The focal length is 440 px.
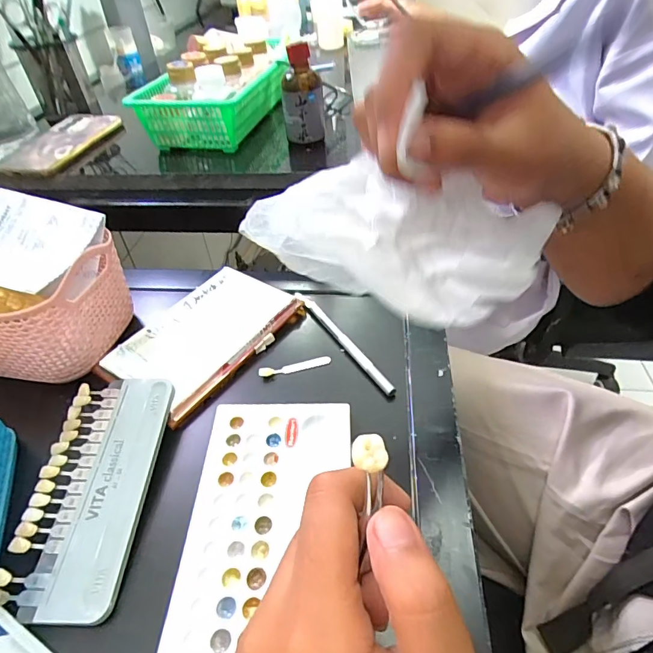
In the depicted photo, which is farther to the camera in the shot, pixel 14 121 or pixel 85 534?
pixel 14 121

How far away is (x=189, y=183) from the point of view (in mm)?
454

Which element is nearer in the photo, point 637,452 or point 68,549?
point 68,549

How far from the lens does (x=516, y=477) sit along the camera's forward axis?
14.81 inches

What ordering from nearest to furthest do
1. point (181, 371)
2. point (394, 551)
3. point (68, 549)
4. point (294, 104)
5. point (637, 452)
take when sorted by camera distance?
1. point (394, 551)
2. point (68, 549)
3. point (181, 371)
4. point (637, 452)
5. point (294, 104)

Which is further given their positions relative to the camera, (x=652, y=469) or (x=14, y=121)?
(x=14, y=121)

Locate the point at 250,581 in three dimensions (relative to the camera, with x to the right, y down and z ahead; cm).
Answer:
(-4.0, 13.3, 22.8)

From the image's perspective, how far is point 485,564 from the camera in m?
0.429

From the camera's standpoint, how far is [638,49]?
1.438 feet

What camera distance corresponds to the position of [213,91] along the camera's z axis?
46.6 centimetres

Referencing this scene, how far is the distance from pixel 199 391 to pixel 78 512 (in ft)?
0.336

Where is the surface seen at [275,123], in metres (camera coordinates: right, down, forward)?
(-0.068, -0.272, 0.586)

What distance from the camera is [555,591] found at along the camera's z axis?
35.5 centimetres

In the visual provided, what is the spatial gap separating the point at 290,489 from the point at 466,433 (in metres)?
0.206

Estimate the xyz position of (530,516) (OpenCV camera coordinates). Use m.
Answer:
(0.172, 0.160, 0.368)

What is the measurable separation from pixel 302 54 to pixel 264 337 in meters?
0.289

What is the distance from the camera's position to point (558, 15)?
1.647ft

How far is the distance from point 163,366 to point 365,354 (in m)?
0.154

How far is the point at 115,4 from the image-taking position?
78.6 centimetres

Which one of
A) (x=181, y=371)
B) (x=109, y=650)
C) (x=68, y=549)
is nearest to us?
(x=109, y=650)

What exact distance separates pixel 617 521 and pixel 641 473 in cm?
4.2

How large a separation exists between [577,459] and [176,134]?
50.3 cm

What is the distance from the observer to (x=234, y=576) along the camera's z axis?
23.0 cm
